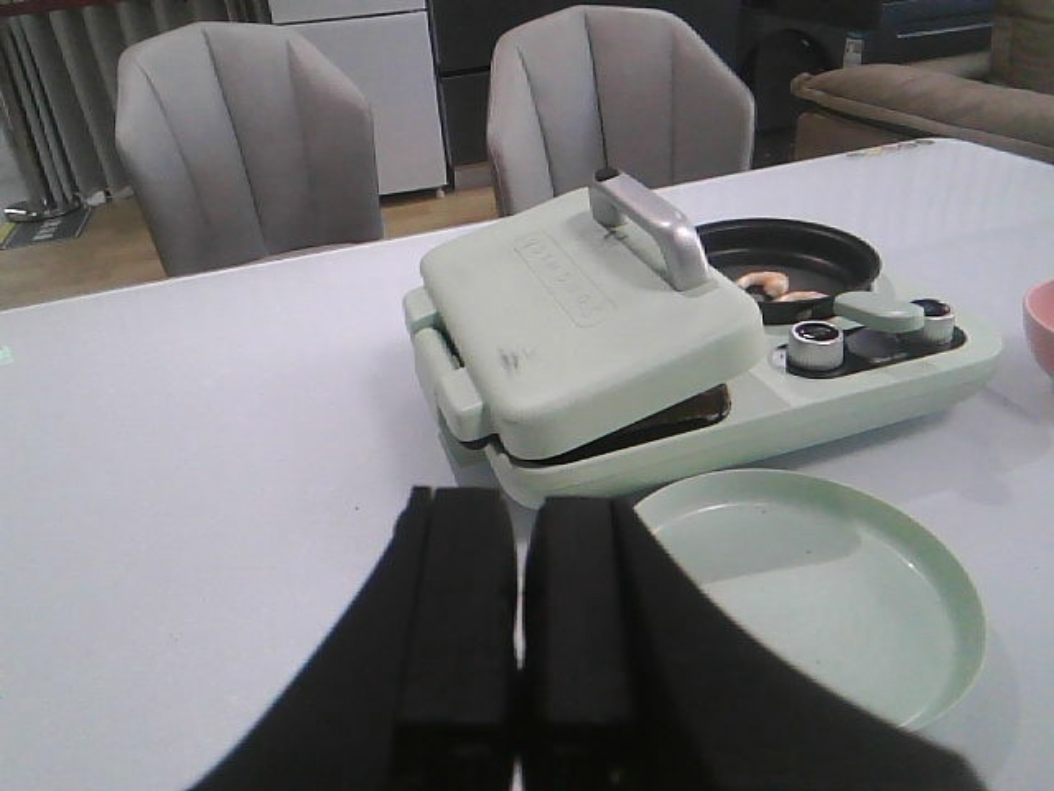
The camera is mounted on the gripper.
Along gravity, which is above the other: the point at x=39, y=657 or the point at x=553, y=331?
point at x=553, y=331

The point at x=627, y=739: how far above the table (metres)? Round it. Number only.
0.26

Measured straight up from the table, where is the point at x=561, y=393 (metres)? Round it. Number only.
0.10

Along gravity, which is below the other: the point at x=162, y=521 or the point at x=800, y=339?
point at x=162, y=521

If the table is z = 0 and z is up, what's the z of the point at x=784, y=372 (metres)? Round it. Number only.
0.06

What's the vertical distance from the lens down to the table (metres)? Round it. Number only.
0.33

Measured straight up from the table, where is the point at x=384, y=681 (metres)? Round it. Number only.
0.27

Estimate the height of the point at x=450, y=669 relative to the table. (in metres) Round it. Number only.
0.27

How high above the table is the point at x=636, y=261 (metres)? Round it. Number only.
0.12

